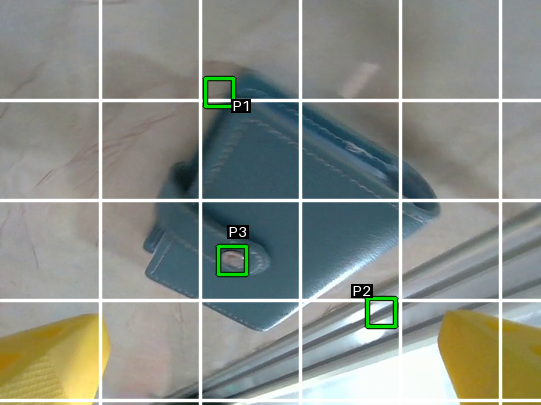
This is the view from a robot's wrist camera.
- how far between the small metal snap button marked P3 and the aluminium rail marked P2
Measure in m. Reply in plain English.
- Around 0.109 meters.
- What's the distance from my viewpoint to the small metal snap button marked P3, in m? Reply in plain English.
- It's about 0.121 meters away.
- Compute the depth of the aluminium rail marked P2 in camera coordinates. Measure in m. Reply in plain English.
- That's 0.186 meters.
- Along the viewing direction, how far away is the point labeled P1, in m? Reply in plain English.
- 0.099 meters or so.
